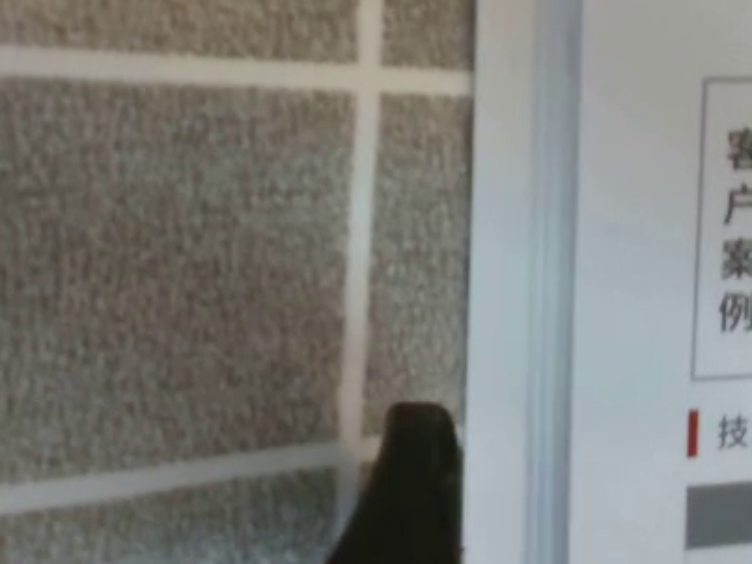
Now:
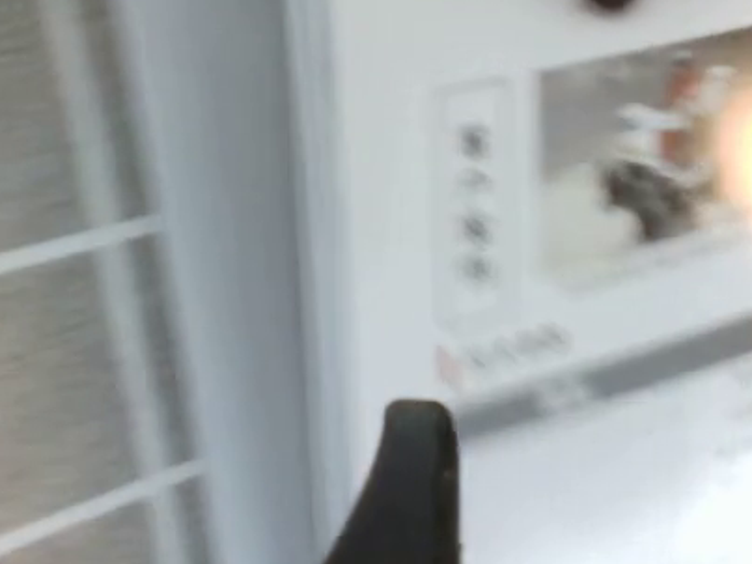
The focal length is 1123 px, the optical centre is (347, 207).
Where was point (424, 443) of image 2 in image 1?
on the gripper
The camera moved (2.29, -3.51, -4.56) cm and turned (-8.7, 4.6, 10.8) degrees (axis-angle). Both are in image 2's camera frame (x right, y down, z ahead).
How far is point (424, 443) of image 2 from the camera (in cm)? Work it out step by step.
In image 1: it moves with the camera, so can't triangulate
Depth by eye ≈ 10.1 cm
